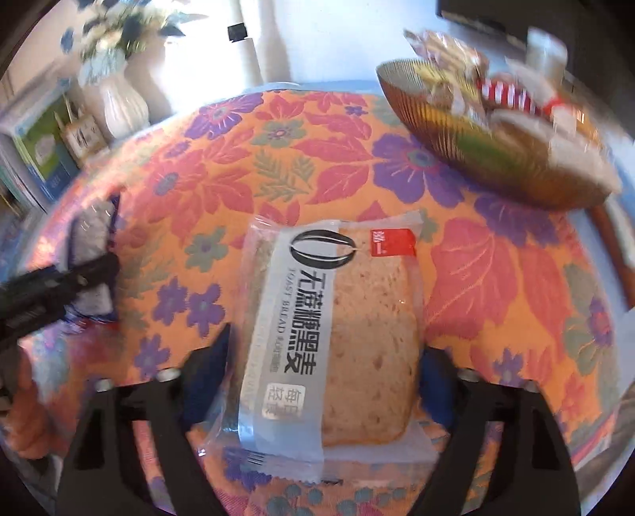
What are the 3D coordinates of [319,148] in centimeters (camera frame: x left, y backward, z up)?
(-0.3, -21.0, 10.6)

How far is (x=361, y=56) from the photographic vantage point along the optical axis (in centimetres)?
32.3

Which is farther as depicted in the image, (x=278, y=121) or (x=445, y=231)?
(x=278, y=121)

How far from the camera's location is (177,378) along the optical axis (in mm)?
68

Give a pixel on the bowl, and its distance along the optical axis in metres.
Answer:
(476, 158), 0.126 metres

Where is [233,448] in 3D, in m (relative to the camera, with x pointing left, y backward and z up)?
(0.039, -0.085, -0.087)

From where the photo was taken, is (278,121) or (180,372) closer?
(180,372)

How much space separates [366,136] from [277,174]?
0.332 feet

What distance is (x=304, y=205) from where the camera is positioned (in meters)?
0.168

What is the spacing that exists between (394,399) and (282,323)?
0.175 ft

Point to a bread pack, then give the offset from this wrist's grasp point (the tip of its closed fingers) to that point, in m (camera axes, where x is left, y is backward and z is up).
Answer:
(337, 337), offset (-0.007, 0.038, 0.008)

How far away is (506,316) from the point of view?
10.9 centimetres

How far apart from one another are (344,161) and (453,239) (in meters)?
0.111

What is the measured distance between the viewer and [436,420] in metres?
0.068

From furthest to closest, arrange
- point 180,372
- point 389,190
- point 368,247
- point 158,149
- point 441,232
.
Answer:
point 158,149 → point 389,190 → point 441,232 → point 368,247 → point 180,372

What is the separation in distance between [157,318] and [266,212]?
103 millimetres

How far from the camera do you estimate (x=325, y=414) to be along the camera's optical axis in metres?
0.077

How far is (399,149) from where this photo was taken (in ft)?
0.662

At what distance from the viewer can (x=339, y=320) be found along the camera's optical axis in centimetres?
9.5
